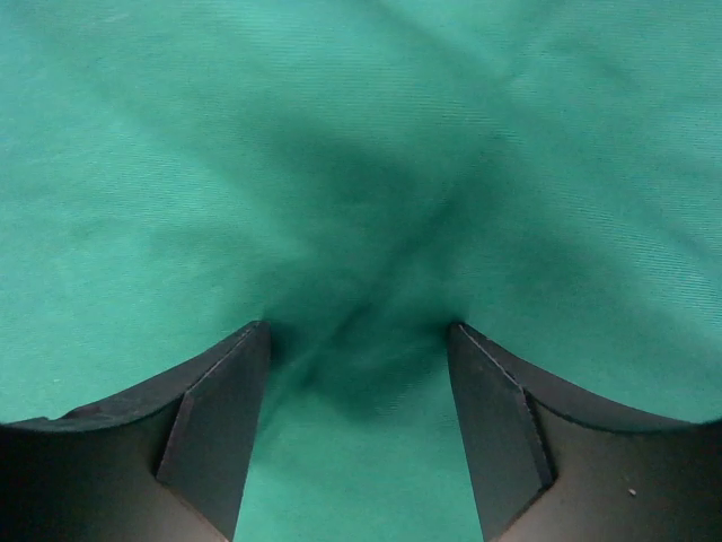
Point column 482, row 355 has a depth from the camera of 10.8 centimetres.
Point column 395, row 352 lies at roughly 15.3 centimetres from the camera.
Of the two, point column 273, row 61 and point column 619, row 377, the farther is point column 619, row 377.
